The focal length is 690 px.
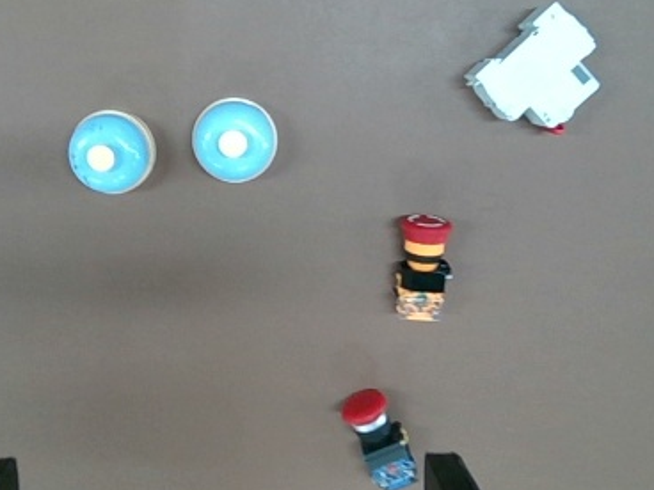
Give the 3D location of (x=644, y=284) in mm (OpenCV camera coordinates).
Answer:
(247, 31, 560)

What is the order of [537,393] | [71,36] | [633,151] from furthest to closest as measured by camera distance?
1. [537,393]
2. [633,151]
3. [71,36]

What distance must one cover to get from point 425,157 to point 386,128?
0.122 ft

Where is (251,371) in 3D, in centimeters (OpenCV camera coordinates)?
(-6.3, 10.4, 56.6)

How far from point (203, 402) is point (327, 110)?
259 mm

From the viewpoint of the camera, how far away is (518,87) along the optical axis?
0.486 meters

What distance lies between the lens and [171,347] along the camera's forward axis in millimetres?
558

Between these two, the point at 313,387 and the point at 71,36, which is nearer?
the point at 71,36

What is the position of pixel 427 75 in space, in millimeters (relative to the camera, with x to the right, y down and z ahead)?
(74, -126, 515)

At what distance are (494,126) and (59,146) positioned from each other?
1.093 feet

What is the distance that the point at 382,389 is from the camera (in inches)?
22.60

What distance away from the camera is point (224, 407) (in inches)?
22.55

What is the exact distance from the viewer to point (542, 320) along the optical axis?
56.4 centimetres

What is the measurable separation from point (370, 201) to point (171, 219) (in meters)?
0.156

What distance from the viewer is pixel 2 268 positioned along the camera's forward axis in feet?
1.759

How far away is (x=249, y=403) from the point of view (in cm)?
57.3

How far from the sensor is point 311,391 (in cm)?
57.2

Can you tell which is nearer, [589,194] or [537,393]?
[589,194]

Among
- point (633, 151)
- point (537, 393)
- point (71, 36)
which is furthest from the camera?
point (537, 393)

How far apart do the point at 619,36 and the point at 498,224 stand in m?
0.162

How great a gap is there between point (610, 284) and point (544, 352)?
7.4 centimetres

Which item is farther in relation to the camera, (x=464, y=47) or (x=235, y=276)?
(x=235, y=276)

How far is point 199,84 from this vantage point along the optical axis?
1.672 feet
